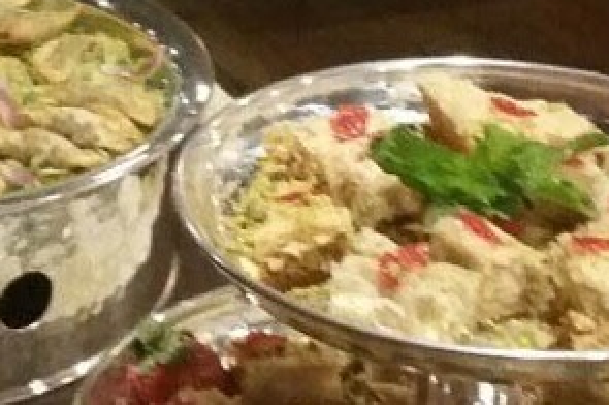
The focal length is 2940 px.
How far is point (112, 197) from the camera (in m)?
1.66
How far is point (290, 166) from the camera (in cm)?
153.1
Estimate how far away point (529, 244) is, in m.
1.46
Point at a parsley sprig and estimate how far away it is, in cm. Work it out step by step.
Pixel: (488, 170)
Opposite edges: (370, 156), (591, 199)
Apparent size = √((591 - 370)² + (199 - 156)²) = 225 px
Real size ≈ 11.3 cm
Depth = focal length · real size / apparent size = 2940 · 11.3 / 225 = 147.7 cm
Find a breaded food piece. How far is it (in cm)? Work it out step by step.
Pixel: (498, 110)
Opposite edges: (422, 98), (597, 129)
Apparent size = √((597 - 422)² + (129 - 98)²) = 178 px
Real size ≈ 9.2 cm
Depth = focal length · real size / apparent size = 2940 · 9.2 / 178 = 152.0 cm
